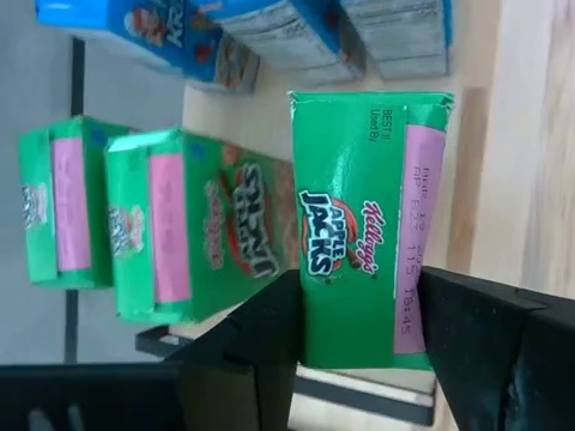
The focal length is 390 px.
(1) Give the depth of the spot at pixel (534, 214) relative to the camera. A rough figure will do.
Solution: 33 centimetres
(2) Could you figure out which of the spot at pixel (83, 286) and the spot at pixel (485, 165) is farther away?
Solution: the spot at pixel (485, 165)
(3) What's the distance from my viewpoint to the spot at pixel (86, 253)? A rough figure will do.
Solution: 17 centimetres
